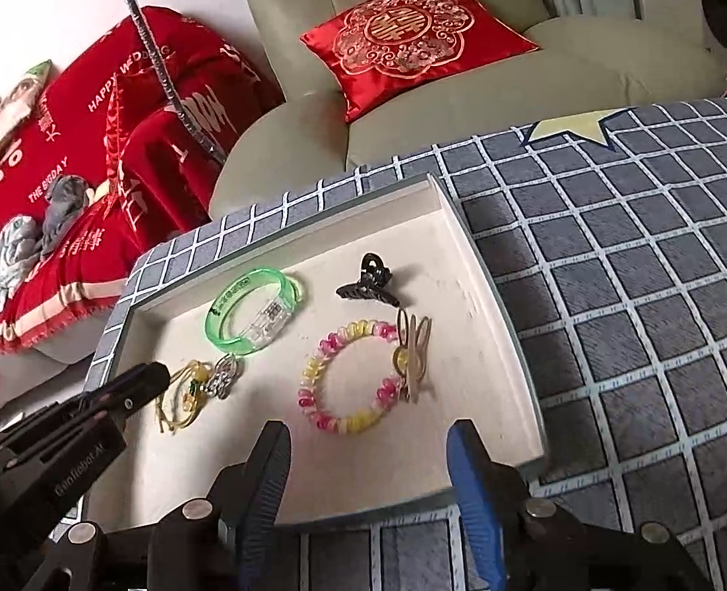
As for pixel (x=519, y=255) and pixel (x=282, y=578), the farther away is pixel (x=519, y=255).
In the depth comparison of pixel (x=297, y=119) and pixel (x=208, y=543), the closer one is pixel (x=208, y=543).
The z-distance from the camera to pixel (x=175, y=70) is 103 centimeters.
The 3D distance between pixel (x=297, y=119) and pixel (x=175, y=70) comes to 65 centimeters.
